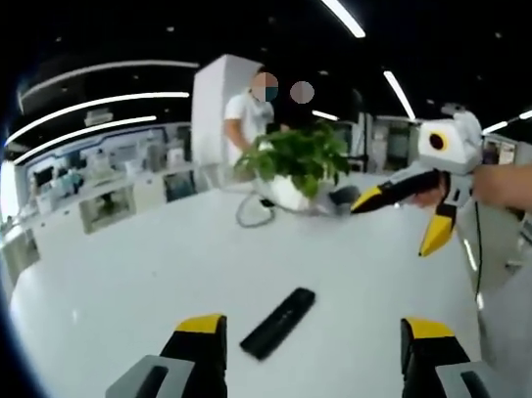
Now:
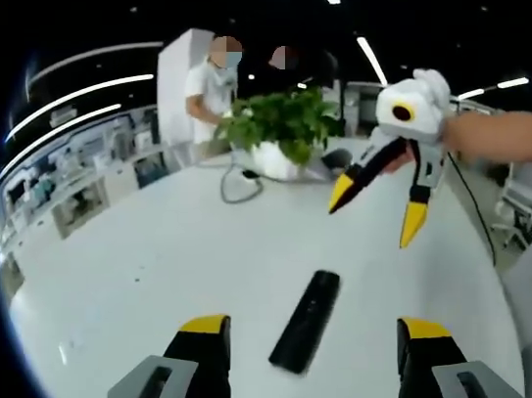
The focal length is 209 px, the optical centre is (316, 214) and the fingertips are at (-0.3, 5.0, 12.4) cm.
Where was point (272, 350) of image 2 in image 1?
[246, 337]
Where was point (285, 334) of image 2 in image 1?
[262, 327]
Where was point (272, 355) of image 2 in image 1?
[244, 341]
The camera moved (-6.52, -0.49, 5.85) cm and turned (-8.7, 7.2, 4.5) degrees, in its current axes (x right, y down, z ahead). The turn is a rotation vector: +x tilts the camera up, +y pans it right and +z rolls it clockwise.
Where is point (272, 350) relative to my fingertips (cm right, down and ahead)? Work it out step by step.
Same point in image 1: (246, 337)
Lens distortion: too large to triangulate
Depth ≈ 18.3 cm
Right of the camera ≈ -4.6 cm
Down from the camera ≈ 14.4 cm
From the fingertips = (right, down, depth) - fingertips = (-4.6, 14.4, 18.3) - (-0.3, 5.0, 12.4) = (-4.3, 9.4, 5.9) cm
Would closing now pinch that exact spot? no
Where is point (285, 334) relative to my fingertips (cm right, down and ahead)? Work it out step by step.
Same point in image 1: (262, 327)
Lens distortion: too large to triangulate
Depth ≈ 19.9 cm
Right of the camera ≈ -3.4 cm
Down from the camera ≈ 13.1 cm
From the fingertips = (right, down, depth) - fingertips = (-3.4, 13.1, 19.9) - (-0.3, 5.0, 12.4) = (-3.1, 8.1, 7.5) cm
Would closing now pinch that exact spot? no
